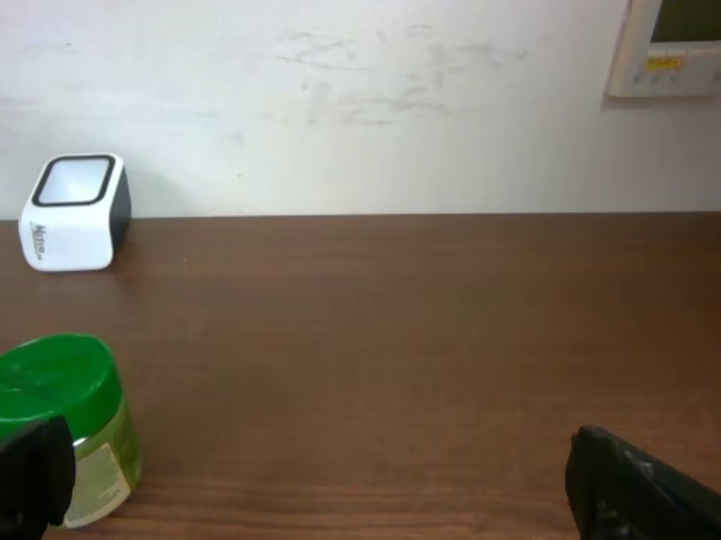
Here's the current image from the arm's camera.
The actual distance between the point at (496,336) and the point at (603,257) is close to 20.5 centimetres.
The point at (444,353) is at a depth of 39.7 centimetres.
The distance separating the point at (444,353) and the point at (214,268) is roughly 24.9 centimetres.
